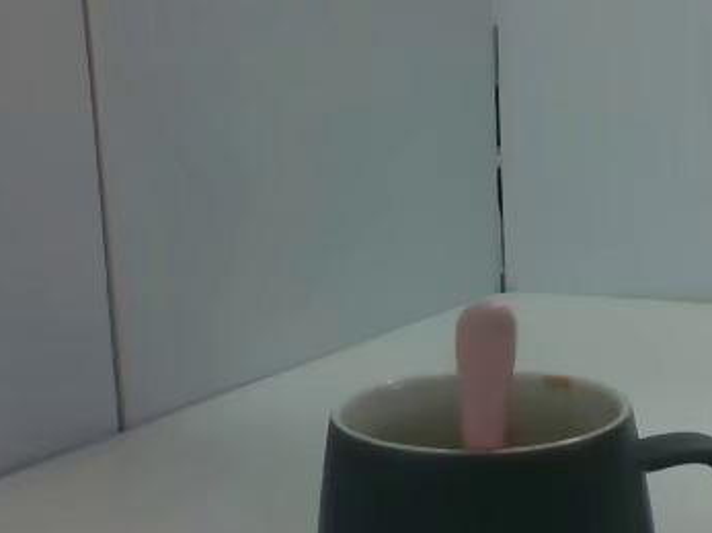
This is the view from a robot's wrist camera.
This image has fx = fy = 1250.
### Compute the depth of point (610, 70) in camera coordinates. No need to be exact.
89 cm

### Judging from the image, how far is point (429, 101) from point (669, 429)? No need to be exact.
35 cm

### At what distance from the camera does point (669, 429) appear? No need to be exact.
59 cm

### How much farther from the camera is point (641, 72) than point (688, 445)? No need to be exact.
54 cm

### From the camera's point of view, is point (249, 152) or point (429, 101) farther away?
point (429, 101)

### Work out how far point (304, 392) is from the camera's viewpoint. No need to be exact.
71 cm

